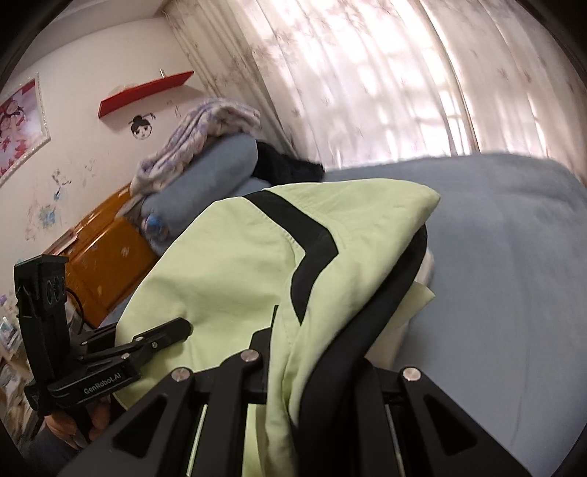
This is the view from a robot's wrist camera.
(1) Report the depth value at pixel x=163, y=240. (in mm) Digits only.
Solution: 830
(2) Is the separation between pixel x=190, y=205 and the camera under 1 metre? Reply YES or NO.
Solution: YES
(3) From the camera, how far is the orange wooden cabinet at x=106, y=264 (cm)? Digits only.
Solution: 86.5
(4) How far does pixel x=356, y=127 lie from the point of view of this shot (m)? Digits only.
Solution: 1.062
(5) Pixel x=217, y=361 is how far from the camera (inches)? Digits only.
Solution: 5.6
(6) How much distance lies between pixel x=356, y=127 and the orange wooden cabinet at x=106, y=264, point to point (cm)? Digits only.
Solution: 152.1
